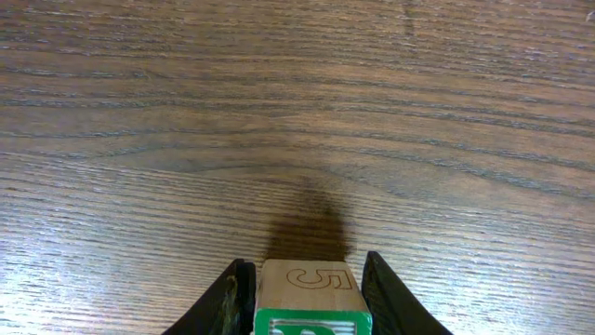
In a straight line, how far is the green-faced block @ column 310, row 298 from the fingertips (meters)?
0.016 m
